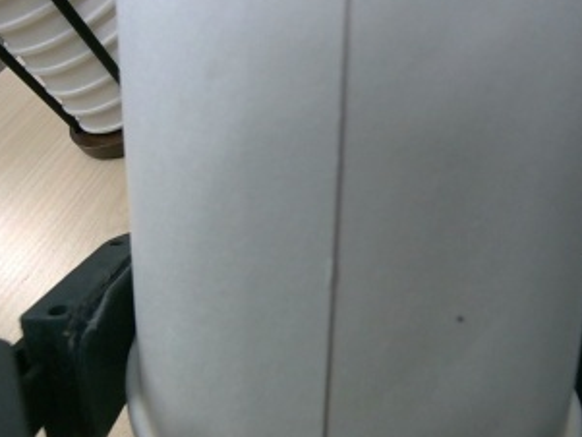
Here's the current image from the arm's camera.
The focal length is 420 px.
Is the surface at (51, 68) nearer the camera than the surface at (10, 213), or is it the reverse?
The surface at (51, 68)
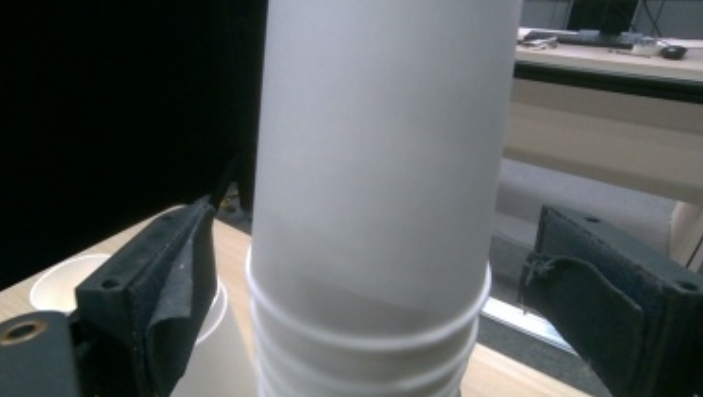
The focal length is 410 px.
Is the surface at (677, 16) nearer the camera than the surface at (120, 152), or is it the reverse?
The surface at (120, 152)
